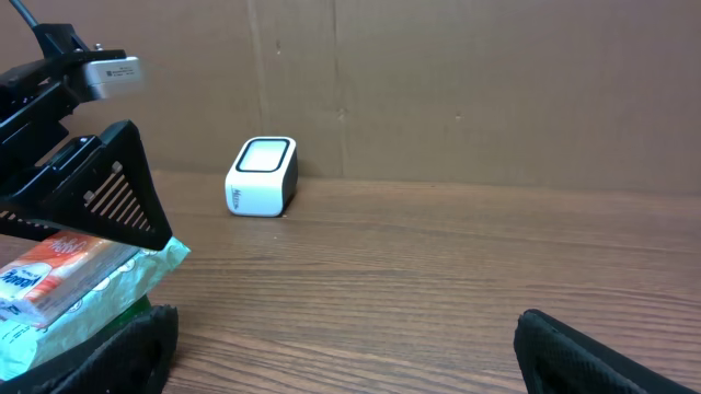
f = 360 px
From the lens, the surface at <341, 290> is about 377 millimeters away.
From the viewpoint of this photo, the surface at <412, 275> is 394 millimeters away.
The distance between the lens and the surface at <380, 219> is 509 millimeters.
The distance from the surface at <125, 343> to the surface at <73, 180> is 129 millimeters.
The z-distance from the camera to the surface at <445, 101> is 557 millimeters.
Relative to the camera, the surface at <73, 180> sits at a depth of 167 millimeters.
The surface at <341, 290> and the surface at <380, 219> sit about 158 millimeters from each other.
